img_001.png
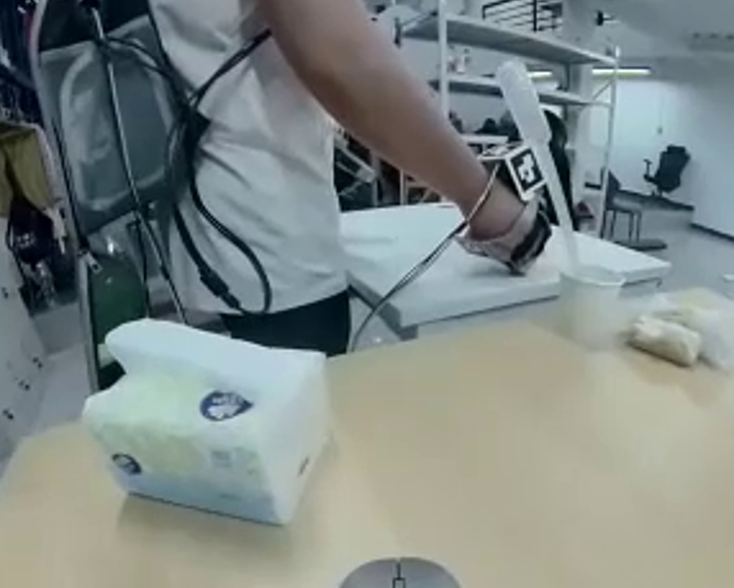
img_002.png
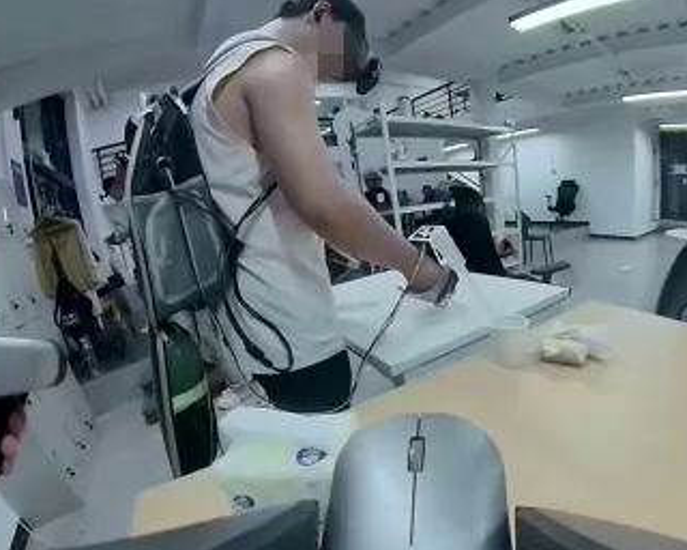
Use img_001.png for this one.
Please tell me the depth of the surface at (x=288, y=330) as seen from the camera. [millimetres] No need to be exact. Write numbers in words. Six hundred thirty-four millimetres
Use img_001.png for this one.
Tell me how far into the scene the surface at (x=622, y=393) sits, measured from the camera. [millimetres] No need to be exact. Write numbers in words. Three hundred seventeen millimetres
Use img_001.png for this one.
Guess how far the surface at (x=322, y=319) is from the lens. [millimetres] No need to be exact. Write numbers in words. Six hundred fifty-nine millimetres
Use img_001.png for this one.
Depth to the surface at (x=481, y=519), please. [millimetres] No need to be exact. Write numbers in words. Two hundred five millimetres
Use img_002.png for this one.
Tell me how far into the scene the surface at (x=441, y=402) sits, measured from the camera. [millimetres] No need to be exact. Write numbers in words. Four hundred twenty-two millimetres
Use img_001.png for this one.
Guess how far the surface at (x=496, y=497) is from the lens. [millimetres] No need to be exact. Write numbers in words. Two hundred twenty-one millimetres
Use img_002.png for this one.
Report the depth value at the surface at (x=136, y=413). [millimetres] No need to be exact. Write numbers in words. Two thousand three hundred twenty-nine millimetres
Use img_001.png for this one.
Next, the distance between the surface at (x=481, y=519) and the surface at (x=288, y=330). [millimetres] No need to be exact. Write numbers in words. Four hundred eighty-one millimetres
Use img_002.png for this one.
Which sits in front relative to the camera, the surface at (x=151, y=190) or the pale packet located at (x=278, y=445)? The pale packet located at (x=278, y=445)
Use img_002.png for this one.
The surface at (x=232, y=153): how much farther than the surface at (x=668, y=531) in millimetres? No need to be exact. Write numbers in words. Four hundred sixty-two millimetres
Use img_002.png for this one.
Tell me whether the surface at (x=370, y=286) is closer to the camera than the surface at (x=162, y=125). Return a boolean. False
